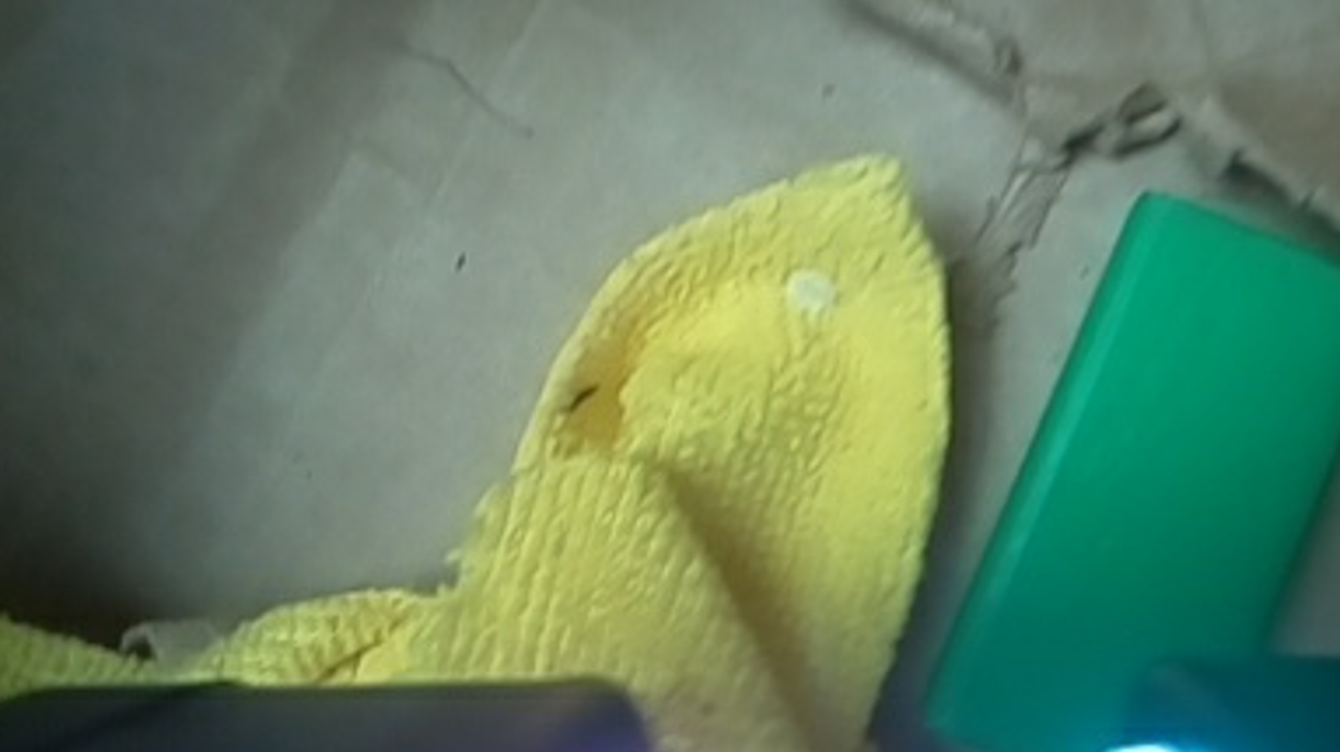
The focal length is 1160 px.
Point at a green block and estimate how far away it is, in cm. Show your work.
Pixel: (1184, 456)
Endpoints: (1030, 451), (1292, 560)
Size in pixels = sqrt((1292 - 1030)**2 + (560 - 451)**2) = 284 px
Real size ~ 2.9 cm
Depth = focal length * real size / size in pixels = 1160 * 2.9 / 284 = 11.8 cm
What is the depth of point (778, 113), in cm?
14.3
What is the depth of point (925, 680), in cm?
13.3
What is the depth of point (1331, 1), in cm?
13.5
